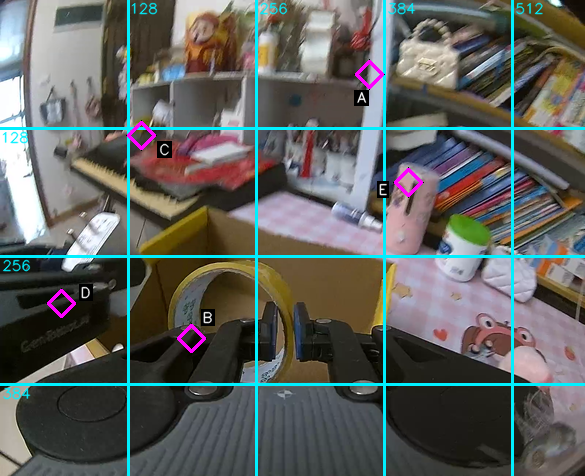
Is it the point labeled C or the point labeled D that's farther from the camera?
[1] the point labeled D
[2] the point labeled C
[2]

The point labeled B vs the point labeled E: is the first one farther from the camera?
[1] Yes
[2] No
[2]

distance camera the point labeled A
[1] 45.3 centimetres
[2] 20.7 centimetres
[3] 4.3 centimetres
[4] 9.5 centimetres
[1]

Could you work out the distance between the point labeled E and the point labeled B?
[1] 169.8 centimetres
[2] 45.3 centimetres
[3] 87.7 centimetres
[2]

